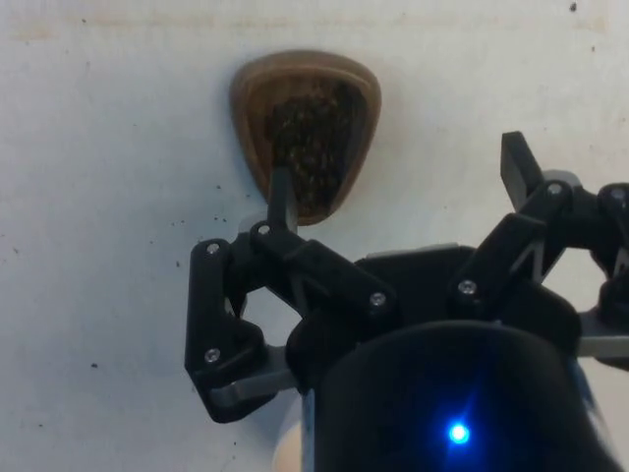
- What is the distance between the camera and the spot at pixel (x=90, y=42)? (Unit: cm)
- About 29.9 centimeters.
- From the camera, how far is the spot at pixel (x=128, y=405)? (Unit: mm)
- About 427 millimeters.
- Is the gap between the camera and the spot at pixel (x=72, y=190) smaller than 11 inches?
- No.
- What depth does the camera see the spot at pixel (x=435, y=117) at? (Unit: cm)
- About 32.7 centimeters.
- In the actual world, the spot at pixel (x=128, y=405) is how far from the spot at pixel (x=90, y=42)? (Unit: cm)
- About 25.0 centimeters.
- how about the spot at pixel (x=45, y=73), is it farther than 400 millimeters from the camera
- No.
